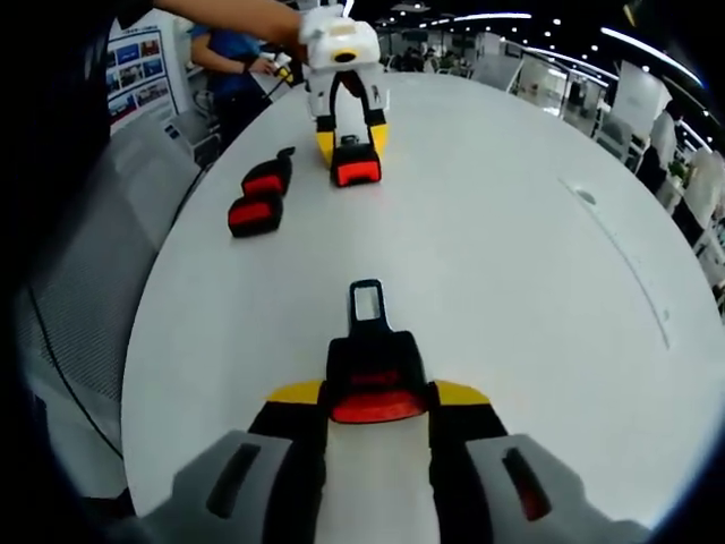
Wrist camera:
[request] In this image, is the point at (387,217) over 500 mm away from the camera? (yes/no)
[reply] No.
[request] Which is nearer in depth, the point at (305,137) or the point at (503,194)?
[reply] The point at (503,194).
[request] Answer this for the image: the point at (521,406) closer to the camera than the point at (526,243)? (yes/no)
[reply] Yes.
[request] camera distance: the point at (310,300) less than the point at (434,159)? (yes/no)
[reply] Yes.
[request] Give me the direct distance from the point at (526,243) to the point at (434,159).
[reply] 168 mm.
